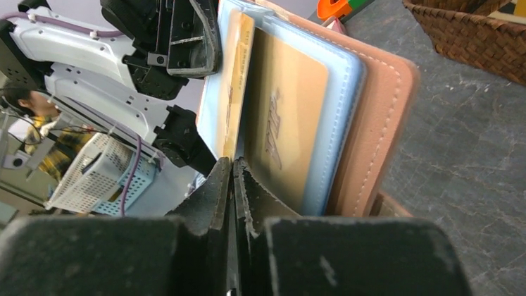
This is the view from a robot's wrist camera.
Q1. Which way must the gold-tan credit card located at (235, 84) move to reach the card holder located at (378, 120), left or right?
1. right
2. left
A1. 1.

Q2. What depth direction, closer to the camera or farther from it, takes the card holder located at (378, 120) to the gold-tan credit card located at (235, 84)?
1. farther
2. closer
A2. 1.

